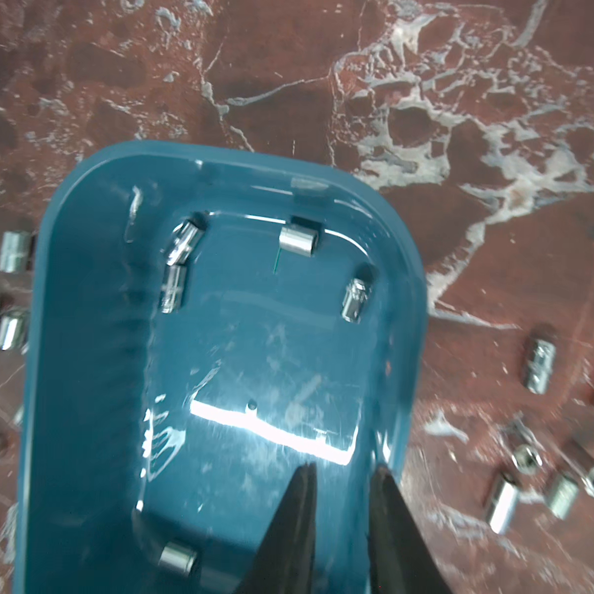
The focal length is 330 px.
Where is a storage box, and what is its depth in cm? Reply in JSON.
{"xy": [88, 359], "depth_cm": 16.9}
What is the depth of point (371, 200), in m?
0.122
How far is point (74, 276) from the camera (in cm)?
15.5
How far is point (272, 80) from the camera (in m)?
0.190
